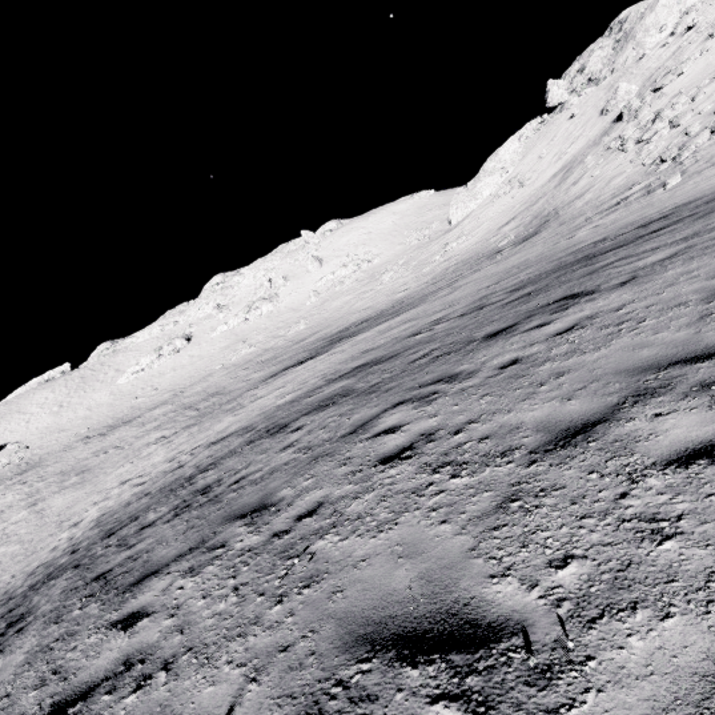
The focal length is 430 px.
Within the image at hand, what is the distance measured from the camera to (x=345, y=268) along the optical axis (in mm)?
62925

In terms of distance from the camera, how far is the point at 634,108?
3733cm

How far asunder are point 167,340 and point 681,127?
6923cm

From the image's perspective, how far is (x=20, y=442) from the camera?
5479 cm

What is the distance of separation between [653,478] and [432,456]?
2360mm

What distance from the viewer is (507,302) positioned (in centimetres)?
1333

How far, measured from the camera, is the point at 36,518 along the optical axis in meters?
28.3

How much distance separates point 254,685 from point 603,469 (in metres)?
3.07

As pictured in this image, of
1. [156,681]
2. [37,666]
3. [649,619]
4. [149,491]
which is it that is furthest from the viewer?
[149,491]

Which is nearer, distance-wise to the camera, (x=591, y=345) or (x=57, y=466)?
(x=591, y=345)

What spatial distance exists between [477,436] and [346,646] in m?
2.90

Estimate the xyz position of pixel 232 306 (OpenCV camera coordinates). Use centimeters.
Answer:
(-2179, -854, 7337)

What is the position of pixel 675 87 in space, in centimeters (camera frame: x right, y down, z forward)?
(2407, -2040, 3473)

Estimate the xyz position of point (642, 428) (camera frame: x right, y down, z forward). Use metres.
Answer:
(2.45, 0.62, 3.75)

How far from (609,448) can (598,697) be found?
2.19 meters

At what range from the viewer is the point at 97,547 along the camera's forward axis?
32.5 ft

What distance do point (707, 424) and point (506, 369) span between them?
360 cm

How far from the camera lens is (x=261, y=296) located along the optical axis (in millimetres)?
71188

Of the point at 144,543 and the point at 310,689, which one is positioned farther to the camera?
the point at 144,543

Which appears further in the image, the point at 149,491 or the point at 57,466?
the point at 57,466

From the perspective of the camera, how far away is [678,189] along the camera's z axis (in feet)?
69.7

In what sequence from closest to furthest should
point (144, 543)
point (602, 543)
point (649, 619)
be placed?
point (649, 619)
point (602, 543)
point (144, 543)

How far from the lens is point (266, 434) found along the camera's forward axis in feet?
37.7
